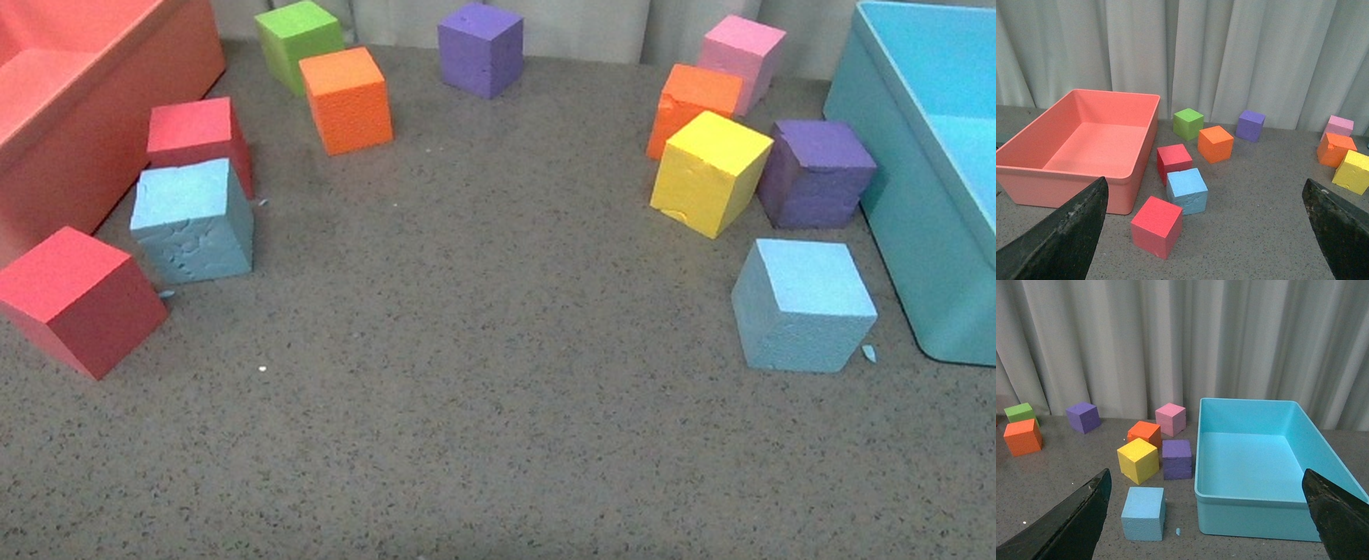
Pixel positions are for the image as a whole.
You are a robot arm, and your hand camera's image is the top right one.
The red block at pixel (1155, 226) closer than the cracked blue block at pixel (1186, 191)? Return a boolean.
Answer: True
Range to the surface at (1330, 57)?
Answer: 0.610 m
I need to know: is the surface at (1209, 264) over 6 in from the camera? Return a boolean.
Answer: True
